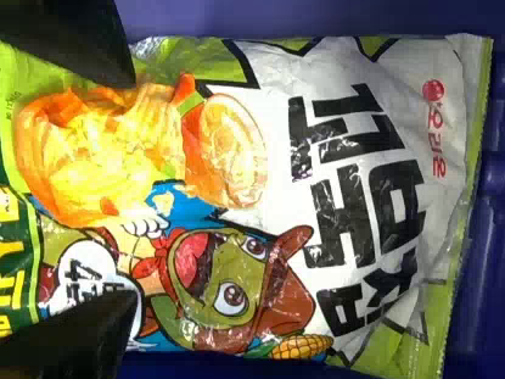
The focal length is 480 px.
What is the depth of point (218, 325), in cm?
19.6
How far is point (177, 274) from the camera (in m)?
0.19
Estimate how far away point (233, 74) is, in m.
0.19
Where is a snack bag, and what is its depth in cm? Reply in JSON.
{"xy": [275, 189], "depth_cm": 19.1}
